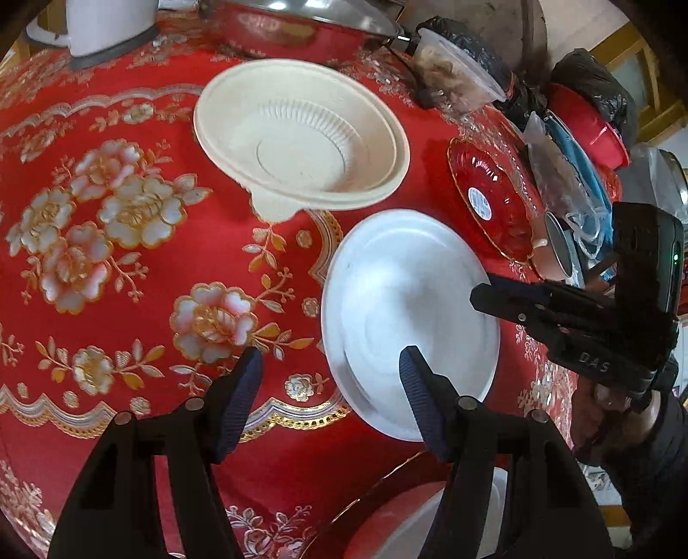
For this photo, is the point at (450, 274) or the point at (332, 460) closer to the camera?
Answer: The point at (332, 460).
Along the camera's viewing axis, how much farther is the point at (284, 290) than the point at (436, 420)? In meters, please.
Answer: Approximately 0.084 m.
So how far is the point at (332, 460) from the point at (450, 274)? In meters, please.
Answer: Approximately 0.148 m.
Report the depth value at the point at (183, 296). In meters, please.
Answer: Approximately 0.132 m.
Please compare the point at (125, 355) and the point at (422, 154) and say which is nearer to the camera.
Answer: The point at (125, 355).
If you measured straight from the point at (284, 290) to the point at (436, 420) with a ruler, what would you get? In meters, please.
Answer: Approximately 0.112 m.
